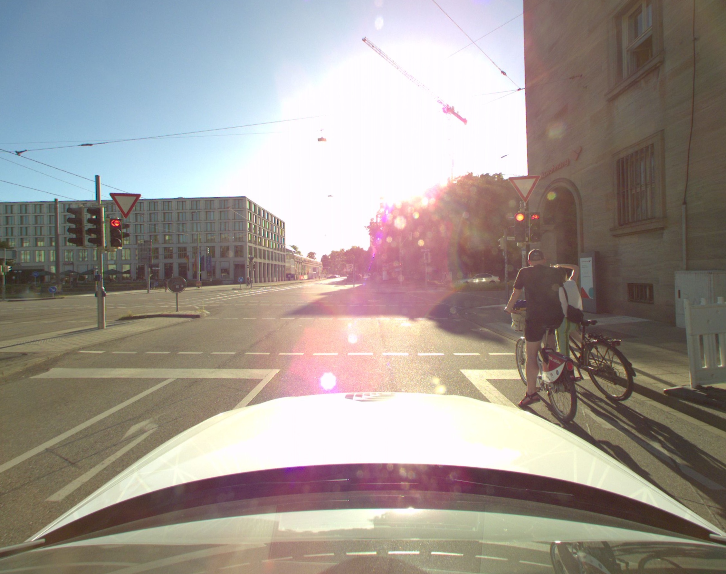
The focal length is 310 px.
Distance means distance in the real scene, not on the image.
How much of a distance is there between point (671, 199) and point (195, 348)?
38.5 ft

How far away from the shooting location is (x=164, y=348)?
6911 mm

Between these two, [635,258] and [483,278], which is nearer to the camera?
[635,258]

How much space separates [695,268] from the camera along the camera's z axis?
7.05 m

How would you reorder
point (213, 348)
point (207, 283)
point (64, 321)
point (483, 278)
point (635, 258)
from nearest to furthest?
point (213, 348)
point (635, 258)
point (64, 321)
point (483, 278)
point (207, 283)

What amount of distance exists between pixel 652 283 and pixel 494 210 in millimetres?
37721

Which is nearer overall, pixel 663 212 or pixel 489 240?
pixel 663 212

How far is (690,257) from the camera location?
7132 mm

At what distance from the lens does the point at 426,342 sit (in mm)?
7284

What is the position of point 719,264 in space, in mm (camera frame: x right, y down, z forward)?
(7553, -468, 6533)

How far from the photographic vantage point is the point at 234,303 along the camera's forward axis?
1805 centimetres

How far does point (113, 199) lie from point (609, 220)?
48.9 ft

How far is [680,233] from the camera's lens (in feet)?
24.1

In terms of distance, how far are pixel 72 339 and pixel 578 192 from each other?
51.5 feet

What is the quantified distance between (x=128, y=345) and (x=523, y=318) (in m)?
8.21

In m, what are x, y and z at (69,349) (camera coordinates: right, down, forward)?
(-6.29, 1.32, 6.80)

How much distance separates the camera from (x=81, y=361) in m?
5.82

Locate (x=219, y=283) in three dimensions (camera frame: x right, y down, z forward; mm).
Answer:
(-34412, -996, 75176)

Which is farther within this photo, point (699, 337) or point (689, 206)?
point (689, 206)

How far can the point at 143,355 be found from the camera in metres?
6.35

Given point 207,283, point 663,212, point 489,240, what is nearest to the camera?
point 663,212

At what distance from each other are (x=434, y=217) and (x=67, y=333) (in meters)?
39.6

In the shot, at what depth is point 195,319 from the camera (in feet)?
37.0
